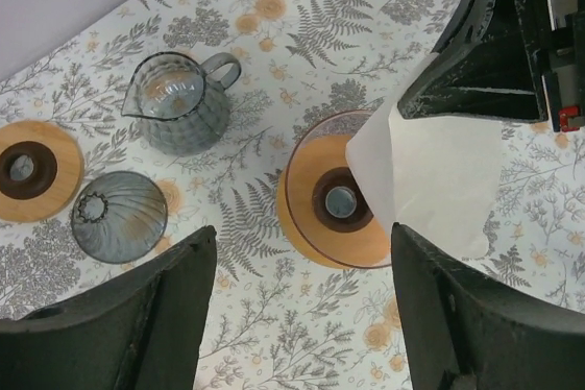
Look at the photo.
Guess how far the dark grey ribbed cone at (119, 215) is from the lens.
0.476 m

I need the distance between the fingertips and the filter at (437, 176).
0.122 m

What is the depth gap between the gripper fingertips and the dripper at (317, 234), along the approach direction only?
0.113 m

